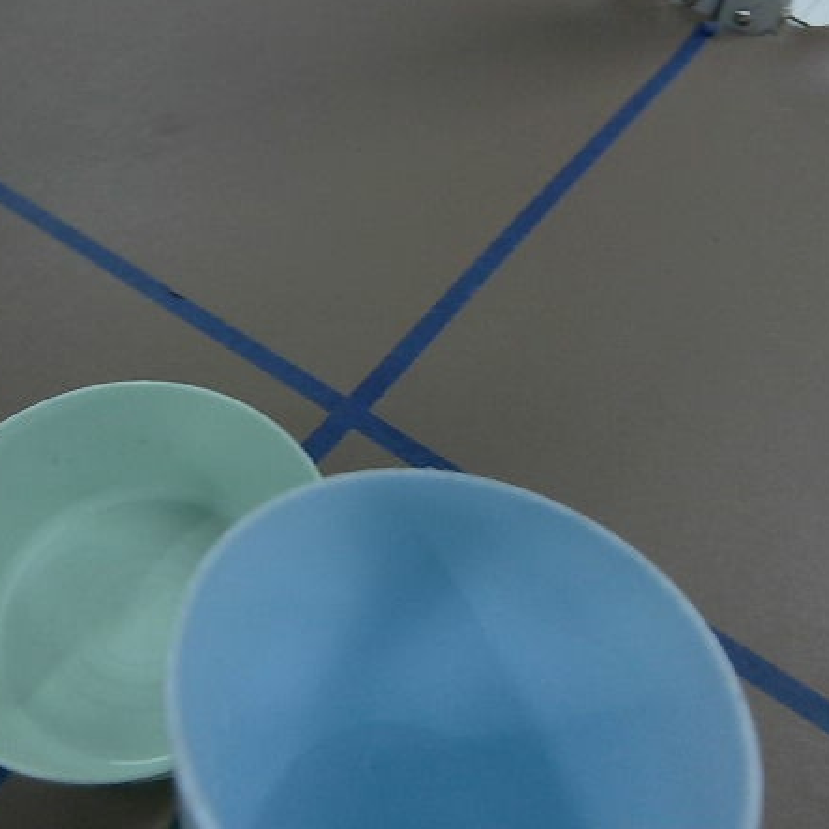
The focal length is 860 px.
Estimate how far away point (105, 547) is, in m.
0.284
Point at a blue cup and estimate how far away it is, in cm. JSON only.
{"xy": [416, 650], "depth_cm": 15.2}
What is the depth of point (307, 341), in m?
0.349
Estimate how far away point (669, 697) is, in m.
0.132
